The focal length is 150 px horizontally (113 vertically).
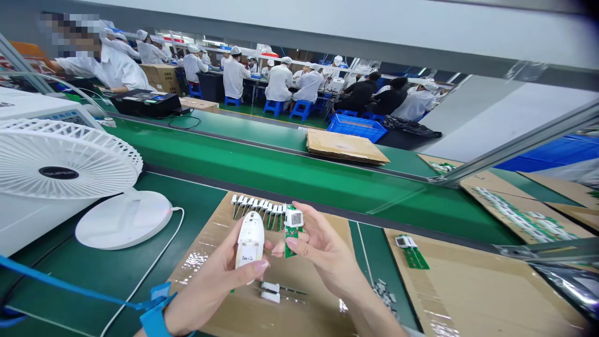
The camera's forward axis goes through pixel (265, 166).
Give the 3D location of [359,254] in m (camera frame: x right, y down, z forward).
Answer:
(0.225, 0.279, 0.349)

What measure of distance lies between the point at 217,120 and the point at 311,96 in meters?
2.848

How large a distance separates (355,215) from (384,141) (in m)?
1.845

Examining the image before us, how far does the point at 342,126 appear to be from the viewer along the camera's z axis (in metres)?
1.720

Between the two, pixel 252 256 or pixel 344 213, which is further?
pixel 344 213

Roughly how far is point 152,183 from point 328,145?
751 millimetres

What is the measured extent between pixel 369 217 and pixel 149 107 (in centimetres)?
118.1

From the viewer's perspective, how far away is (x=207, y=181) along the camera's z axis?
1.603 ft

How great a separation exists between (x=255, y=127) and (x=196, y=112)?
0.467 meters

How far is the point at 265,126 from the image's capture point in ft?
3.393

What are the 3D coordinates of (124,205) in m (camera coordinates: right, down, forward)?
(-0.354, 0.129, 0.366)

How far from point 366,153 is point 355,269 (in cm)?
68.7

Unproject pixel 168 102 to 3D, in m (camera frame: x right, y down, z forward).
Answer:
(-0.572, -0.500, 0.861)

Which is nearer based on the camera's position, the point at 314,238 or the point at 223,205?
the point at 314,238

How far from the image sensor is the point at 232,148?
2.162ft

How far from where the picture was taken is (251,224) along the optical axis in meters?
0.249

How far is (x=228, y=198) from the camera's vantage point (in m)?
0.412

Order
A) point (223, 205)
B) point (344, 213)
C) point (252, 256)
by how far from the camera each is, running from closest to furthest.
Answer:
point (252, 256), point (223, 205), point (344, 213)

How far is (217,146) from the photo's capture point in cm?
65.9

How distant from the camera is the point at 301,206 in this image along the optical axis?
0.719 ft

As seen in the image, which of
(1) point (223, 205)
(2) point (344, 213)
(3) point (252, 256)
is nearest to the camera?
(3) point (252, 256)

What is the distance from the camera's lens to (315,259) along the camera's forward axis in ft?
0.584
